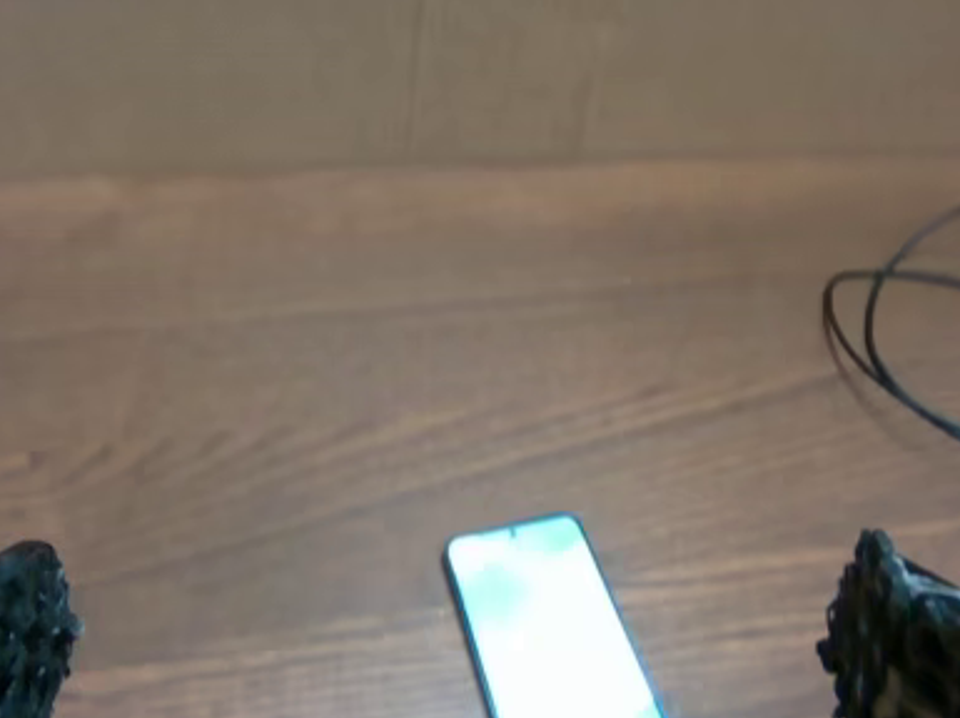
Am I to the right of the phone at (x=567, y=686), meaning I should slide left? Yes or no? no
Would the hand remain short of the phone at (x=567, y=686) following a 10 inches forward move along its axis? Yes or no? no
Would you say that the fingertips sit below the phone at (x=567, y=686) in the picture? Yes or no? no
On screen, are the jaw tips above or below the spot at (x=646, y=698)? above
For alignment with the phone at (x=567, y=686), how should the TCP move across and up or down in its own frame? 1.8 inches to the right, then 9.7 inches down
